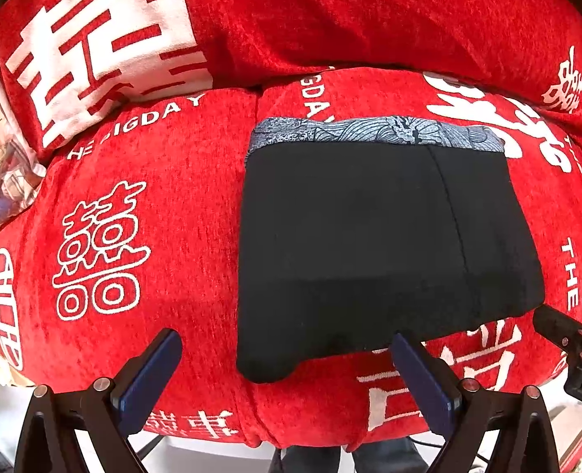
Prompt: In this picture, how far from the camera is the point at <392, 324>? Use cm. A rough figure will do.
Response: about 14 cm

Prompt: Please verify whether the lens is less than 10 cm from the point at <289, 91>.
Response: no

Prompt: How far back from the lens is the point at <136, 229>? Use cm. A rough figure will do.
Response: about 26 cm

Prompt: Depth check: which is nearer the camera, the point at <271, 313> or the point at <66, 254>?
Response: the point at <271, 313>

